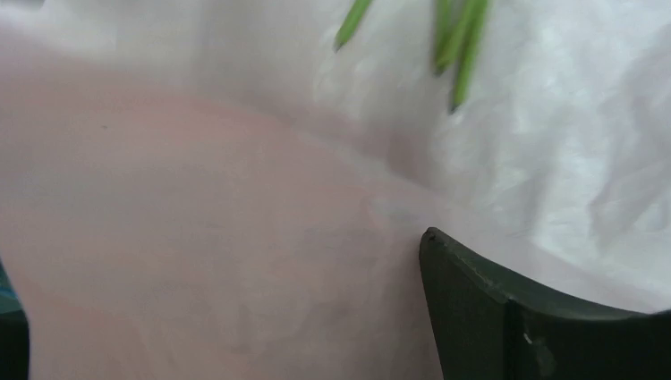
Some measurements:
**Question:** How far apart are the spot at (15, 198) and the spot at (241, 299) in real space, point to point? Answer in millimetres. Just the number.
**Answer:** 118

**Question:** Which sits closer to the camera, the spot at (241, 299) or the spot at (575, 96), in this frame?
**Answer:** spot at (575, 96)

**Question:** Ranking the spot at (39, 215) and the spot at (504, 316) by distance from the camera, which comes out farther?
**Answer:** spot at (39, 215)

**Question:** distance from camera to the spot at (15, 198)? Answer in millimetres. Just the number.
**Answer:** 182

